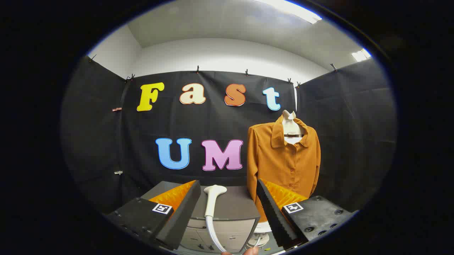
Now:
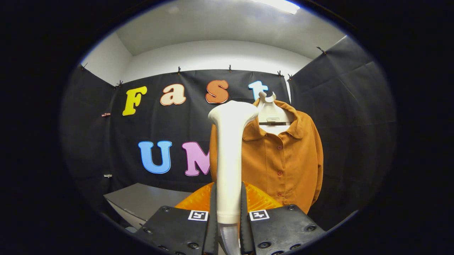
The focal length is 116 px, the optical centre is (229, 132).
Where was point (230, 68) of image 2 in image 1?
[246, 72]
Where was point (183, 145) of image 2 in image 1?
[203, 143]
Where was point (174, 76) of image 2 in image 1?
[193, 75]
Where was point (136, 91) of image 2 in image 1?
[152, 87]
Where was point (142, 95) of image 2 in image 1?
[159, 91]
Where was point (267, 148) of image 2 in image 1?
[286, 153]
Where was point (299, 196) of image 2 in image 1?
[302, 187]
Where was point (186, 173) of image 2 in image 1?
[204, 168]
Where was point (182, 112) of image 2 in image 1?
[201, 112]
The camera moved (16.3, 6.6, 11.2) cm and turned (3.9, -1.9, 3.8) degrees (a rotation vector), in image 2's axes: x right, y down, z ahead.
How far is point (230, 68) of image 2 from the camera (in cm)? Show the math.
Match in image 1: (246, 72)
Lens distortion: too large to triangulate
Depth ~ 101.6 cm
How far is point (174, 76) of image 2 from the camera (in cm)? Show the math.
Match in image 1: (193, 75)
Lens distortion: too large to triangulate
Depth ~ 88.7 cm
